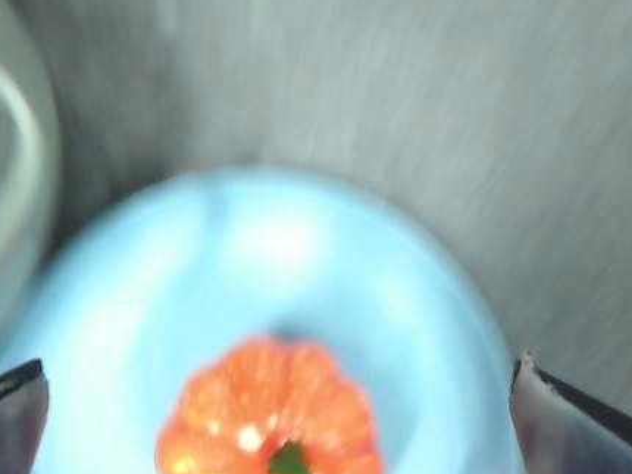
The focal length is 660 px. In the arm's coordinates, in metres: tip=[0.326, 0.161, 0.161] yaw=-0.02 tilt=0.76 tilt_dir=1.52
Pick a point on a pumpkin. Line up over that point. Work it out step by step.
Pumpkin: pixel (271, 464)
Where the gripper would land: (271, 430)
Error right in the image: about 0.000 m
Error up in the image: about -0.010 m
Image right, in the arm's axes = (cos(yaw), sin(yaw)) = (cos(-0.02), sin(-0.02)) = (1.000, -0.020)
Image up, in the arm's axes = (-sin(yaw), cos(yaw)) = (0.020, 1.000)
Move = error right * image right + error up * image up = 0.000 * (1.000, -0.020) + (-0.010) * (0.020, 1.000) = (0.000, -0.010) m
New position = tip + move = (0.326, 0.161) + (0.000, -0.010) = (0.326, 0.151) m
Distance to move = sqrt(0.000^2 + (-0.010)^2) = 0.010 m
Lined up to begin with (within 0.02 m)? 0.010 < 0.02, so yes
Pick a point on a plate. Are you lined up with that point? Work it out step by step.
Plate: pixel (243, 259)
Where the gripper would land: (271, 430)
Error right in the image: about -0.012 m
Error up in the image: about 0.078 m
Image right, in the arm's axes = (cos(yaw), sin(yaw)) = (cos(-0.02), sin(-0.02)) = (1.000, -0.020)
Image up, in the arm's axes = (-sin(yaw), cos(yaw)) = (0.020, 1.000)
Move = error right * image right + error up * image up = -0.012 * (1.000, -0.020) + 0.078 * (0.020, 1.000) = (-0.010, 0.078) m
New position = tip + move = (0.326, 0.161) + (-0.010, 0.078) = (0.316, 0.239) m
Distance to move = sqrt((-0.010)^2 + 0.078^2) = 0.079 m
Lined up (within 0.02 m)? 0.079 >= 0.02, so no
